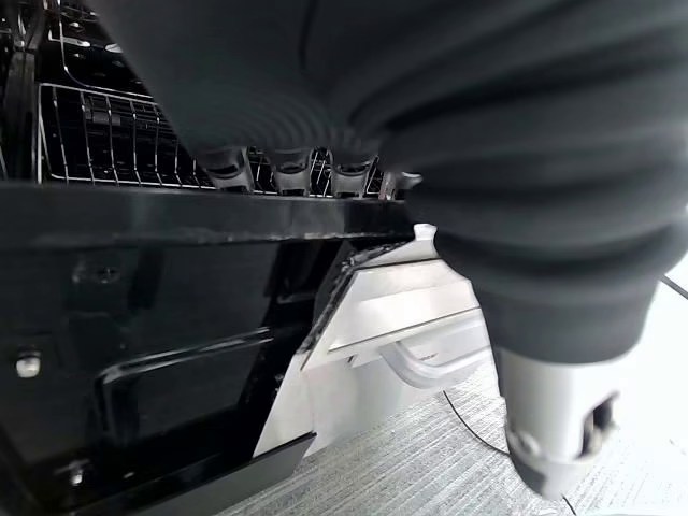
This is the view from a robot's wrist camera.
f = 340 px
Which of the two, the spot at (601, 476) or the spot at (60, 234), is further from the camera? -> spot at (601, 476)
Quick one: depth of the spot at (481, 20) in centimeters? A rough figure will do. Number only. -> 4
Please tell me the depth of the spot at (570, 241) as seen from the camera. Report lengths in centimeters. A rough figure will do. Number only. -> 5
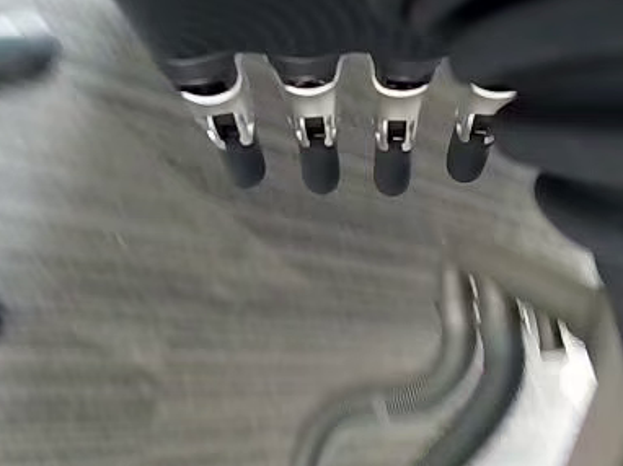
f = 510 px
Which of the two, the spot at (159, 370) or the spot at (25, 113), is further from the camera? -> spot at (159, 370)
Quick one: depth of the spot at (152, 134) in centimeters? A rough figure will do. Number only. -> 66
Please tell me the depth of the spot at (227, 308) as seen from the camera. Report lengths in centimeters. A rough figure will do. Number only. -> 76
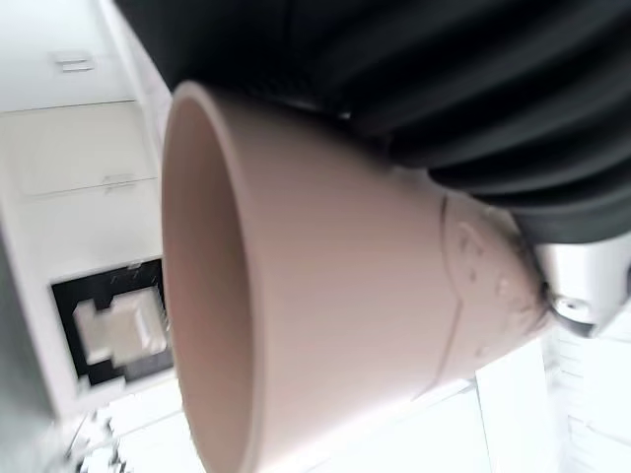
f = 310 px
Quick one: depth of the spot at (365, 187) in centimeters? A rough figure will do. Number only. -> 7
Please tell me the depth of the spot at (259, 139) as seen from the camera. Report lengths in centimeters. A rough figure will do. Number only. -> 6
